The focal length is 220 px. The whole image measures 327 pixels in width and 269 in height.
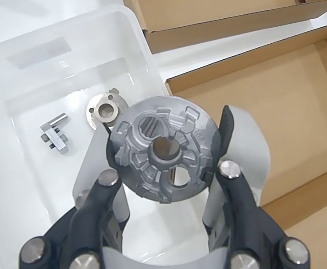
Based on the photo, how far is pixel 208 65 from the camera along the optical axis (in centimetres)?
24.7

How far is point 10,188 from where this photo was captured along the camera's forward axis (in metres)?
0.276

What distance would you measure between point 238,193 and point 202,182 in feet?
0.094

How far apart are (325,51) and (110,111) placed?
1.189ft

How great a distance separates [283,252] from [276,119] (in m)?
0.283

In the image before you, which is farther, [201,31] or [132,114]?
[201,31]

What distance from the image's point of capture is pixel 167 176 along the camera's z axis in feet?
0.352

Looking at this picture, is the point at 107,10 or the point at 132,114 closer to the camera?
the point at 132,114

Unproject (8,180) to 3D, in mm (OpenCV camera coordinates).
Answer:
(-190, 57, 276)

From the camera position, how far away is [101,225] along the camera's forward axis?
0.254 ft

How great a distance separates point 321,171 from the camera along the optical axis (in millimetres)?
313

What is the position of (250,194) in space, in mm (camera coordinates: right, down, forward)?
(31, 23, 80)

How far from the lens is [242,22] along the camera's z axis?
0.267m

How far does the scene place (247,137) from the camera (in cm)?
9.6

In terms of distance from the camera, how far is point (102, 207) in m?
0.082

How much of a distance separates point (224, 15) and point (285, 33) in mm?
108

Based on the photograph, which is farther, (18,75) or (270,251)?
(18,75)
